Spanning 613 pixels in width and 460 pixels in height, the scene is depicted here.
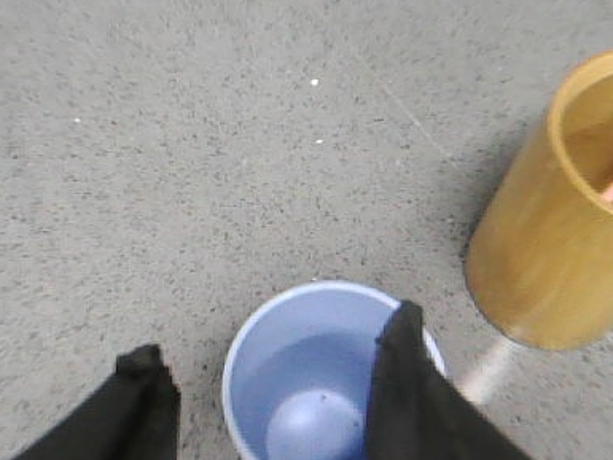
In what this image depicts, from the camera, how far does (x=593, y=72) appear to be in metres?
0.29

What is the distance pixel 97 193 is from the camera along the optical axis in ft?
1.37

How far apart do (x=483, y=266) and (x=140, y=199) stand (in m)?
0.18

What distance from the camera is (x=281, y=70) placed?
45.6cm

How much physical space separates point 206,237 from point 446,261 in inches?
4.95

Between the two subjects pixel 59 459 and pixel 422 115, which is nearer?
pixel 59 459

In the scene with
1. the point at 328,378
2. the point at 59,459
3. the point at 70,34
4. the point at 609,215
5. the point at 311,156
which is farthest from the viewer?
the point at 70,34

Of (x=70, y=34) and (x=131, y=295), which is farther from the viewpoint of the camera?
(x=70, y=34)

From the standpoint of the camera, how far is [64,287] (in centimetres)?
39.3

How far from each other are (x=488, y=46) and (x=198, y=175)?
19.1 cm

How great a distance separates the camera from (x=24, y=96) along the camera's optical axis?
17.39 inches

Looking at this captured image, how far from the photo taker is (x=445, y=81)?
1.500 ft

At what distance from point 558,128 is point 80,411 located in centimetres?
22.9

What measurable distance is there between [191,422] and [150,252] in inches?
3.60

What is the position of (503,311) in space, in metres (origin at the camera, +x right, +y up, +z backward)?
(0.093, -0.038, -0.372)

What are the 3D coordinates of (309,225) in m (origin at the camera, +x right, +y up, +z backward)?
(0.002, 0.003, -0.413)

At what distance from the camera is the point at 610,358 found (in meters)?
0.39

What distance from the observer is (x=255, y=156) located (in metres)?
0.43

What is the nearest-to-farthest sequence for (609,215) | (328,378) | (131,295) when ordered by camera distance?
(609,215)
(328,378)
(131,295)

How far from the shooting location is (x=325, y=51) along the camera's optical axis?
464 millimetres

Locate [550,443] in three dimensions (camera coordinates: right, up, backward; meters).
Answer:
(0.113, -0.099, -0.367)

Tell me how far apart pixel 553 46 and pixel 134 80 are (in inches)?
9.79

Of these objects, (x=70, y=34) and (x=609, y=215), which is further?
(x=70, y=34)
